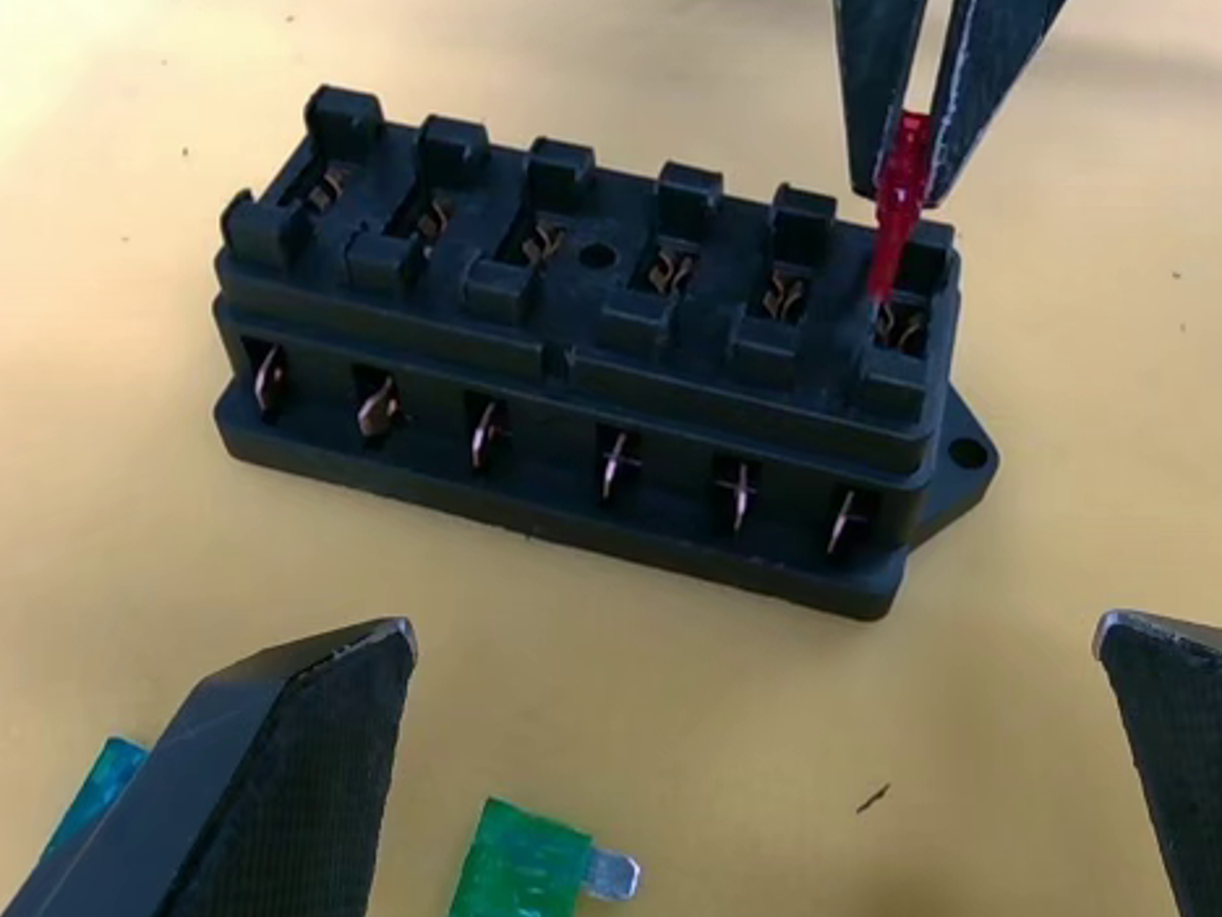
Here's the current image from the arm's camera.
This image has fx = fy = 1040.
Give an estimate of the overall length of the black fuse box. (Unit: centimetres)
=> ~10.6 centimeters
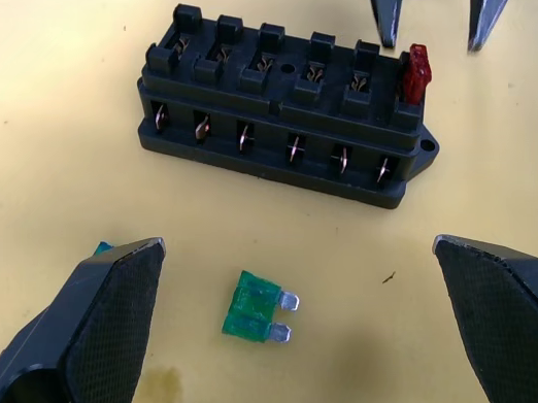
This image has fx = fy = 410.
Give an estimate of the overall length of the red fuse at pixel 417,76. (Unit: centimetres)
=> ~1.8 centimeters
